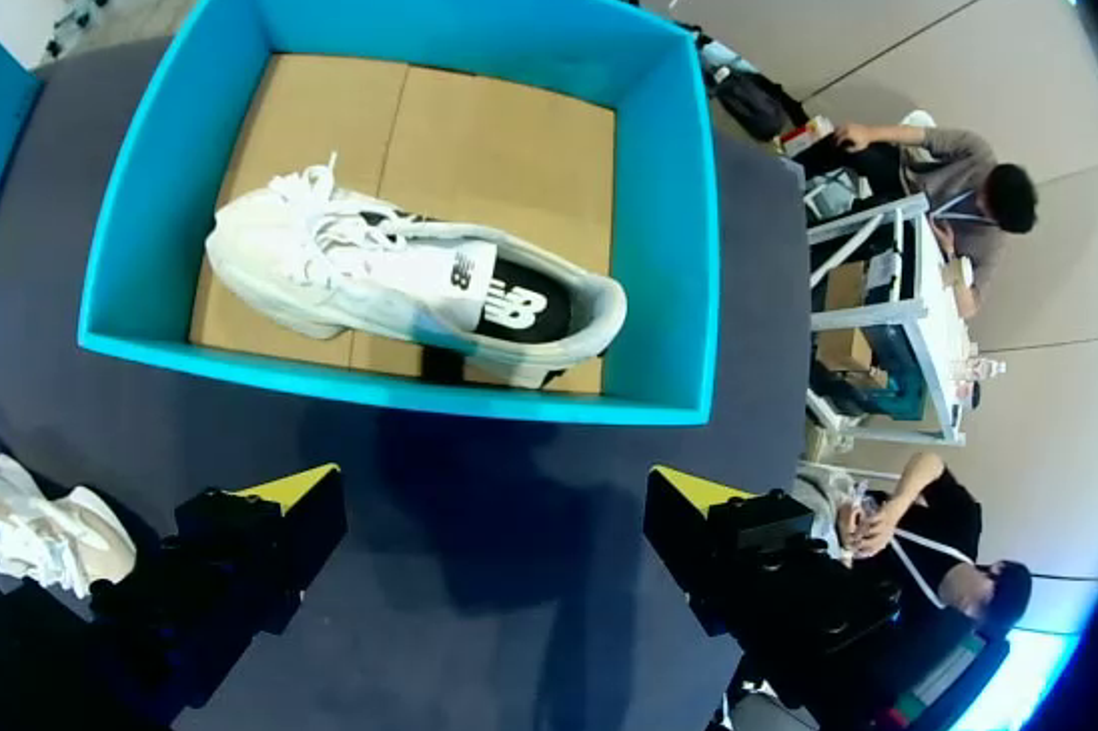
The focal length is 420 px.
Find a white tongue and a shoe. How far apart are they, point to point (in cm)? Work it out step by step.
White tongue: at (443, 273), depth ≈ 23.4 cm
Shoe: at (319, 257), depth ≈ 22.8 cm
Gap across the image ≈ 7.4 cm
Depth gap = 23.4 − 22.8 = 0.6 cm
Straight-line distance = √(gap across the image² + depth gap²) = √(7.4² + 0.6²) = 7.4 cm
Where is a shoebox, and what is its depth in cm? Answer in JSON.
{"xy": [511, 33], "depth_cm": 29.3}
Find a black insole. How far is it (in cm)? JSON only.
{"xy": [529, 303], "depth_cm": 29.8}
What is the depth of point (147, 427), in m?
0.267
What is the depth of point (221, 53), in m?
0.224
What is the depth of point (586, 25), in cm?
27.3
